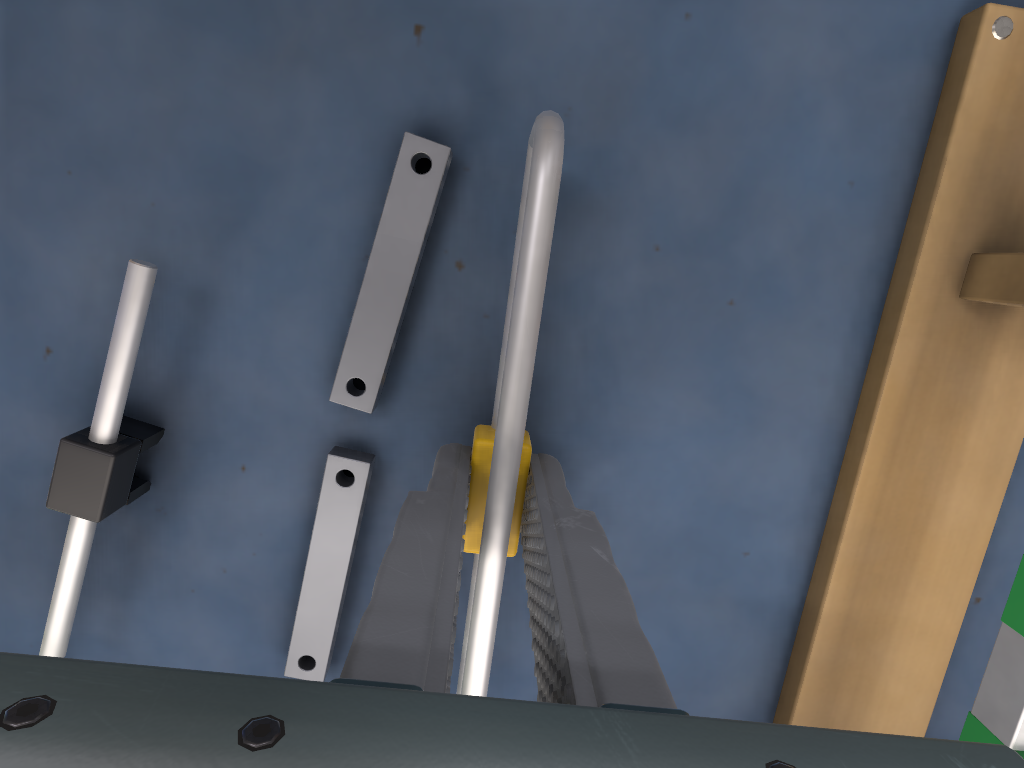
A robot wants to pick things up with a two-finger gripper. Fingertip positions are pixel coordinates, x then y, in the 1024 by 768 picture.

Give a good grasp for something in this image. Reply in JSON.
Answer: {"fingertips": [[98, 367], [184, 394]]}

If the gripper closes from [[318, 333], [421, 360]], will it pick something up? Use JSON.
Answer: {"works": true}

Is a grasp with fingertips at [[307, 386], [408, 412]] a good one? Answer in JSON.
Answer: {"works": false, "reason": "off_balance"}

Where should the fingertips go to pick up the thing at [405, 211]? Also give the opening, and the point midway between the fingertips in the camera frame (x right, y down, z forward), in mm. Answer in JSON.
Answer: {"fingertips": [[351, 246], [445, 260]], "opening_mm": 33, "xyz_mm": [-40, -46, 207]}

